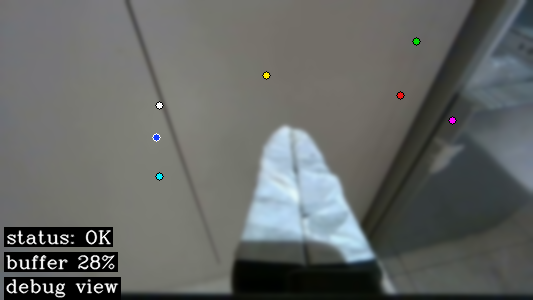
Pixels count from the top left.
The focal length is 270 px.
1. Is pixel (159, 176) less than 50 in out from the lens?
yes
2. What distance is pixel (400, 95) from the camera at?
About 22.3 in.
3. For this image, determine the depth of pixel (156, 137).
20.0 in from the camera.
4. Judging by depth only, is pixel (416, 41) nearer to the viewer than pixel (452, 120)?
yes
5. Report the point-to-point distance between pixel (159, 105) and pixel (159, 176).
They're about 7.3 in apart.
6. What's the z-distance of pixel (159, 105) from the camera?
I'd estimate 18.3 in.
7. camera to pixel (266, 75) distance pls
Maybe 18.4 in.
